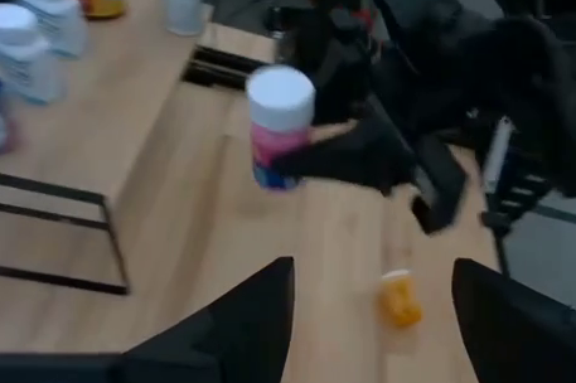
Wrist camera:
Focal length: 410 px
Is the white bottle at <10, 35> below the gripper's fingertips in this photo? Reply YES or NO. NO
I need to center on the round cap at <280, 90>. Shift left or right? Left
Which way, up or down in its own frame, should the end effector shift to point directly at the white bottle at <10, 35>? Up
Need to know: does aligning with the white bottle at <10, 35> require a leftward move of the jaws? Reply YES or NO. YES
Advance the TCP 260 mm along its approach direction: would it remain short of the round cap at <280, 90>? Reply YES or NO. NO
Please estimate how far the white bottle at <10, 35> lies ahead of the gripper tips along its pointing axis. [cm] 29.8 cm
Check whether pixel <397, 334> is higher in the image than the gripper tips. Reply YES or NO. NO
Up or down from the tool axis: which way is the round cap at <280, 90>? Up
